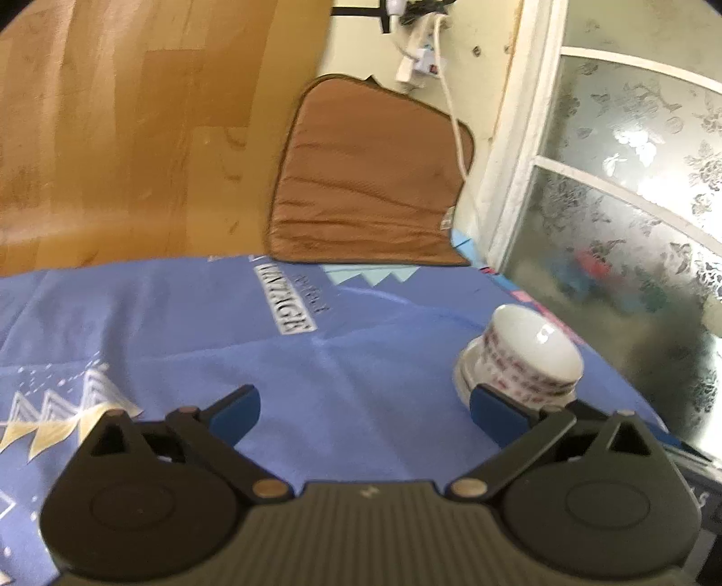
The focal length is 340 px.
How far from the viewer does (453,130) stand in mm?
546

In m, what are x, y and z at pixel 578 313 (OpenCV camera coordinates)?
(0.405, 0.009, 0.562)

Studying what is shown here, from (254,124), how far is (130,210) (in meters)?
0.23

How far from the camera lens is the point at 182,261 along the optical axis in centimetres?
39.8

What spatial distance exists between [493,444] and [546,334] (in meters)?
0.11

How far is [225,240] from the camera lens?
473mm

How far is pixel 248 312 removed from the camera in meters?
0.33

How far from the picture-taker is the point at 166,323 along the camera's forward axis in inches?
10.98

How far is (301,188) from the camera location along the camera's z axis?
49.4 centimetres

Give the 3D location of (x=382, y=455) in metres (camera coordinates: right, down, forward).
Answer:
(0.009, 0.099, 0.212)

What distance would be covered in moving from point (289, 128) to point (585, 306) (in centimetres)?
60.4

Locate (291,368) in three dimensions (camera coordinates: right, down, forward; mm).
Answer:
(-64, 49, 266)

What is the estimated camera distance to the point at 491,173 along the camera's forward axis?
0.65m

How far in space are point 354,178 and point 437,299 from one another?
0.25 m

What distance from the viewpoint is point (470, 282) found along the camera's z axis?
507 millimetres

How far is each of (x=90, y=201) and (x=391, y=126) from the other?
49.2 cm

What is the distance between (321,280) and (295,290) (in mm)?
49

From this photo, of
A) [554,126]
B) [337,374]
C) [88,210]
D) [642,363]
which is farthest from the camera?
[554,126]

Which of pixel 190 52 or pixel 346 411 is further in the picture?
pixel 190 52

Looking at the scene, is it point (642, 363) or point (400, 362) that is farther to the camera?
point (642, 363)

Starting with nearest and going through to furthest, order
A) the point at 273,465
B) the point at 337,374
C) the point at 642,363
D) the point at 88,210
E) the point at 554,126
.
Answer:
the point at 273,465 < the point at 337,374 < the point at 88,210 < the point at 642,363 < the point at 554,126

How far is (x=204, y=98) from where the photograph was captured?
14.22 inches

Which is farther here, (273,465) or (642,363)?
(642,363)
